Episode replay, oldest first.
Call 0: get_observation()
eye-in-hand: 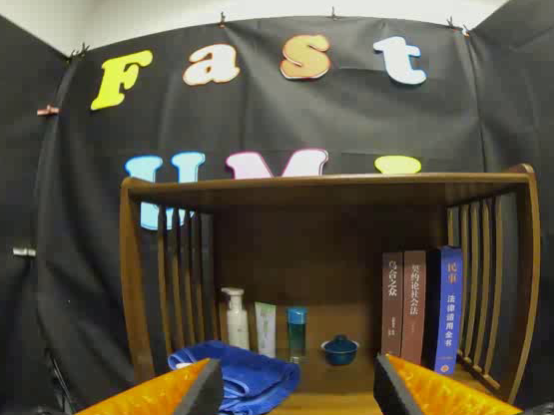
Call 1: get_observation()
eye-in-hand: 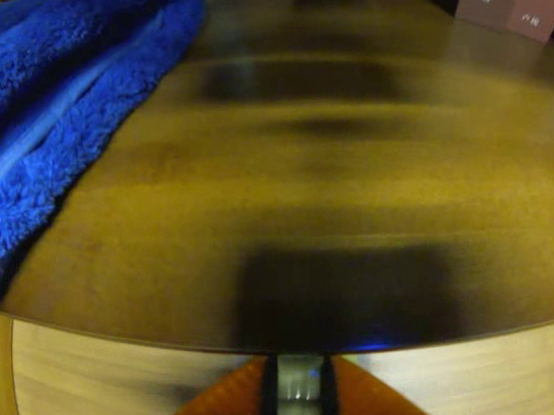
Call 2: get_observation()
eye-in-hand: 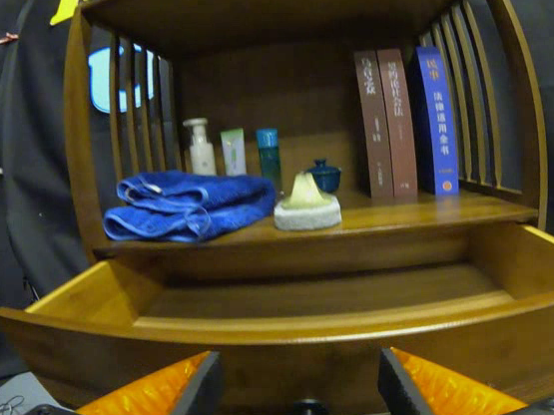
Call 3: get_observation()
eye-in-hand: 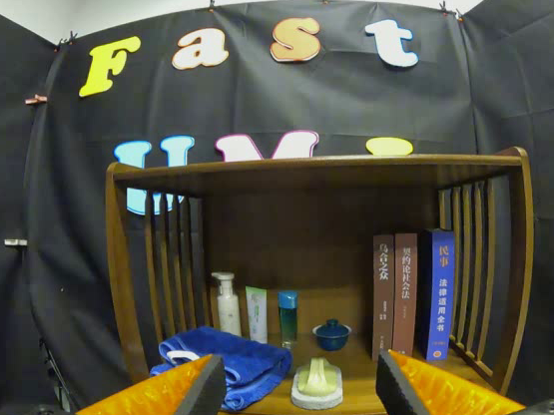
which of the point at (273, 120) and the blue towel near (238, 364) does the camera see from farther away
point at (273, 120)
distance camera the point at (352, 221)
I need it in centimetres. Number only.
69.9
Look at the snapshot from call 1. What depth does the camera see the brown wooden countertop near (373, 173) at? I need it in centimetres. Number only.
9.2
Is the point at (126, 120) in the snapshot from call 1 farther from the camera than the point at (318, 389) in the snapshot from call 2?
no
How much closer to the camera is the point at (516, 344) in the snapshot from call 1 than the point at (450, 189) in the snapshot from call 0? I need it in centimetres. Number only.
34.4
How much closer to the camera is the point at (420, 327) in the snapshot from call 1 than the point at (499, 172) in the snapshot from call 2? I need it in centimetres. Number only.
30.2
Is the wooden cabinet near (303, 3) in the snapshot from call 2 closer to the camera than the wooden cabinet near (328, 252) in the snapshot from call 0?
yes
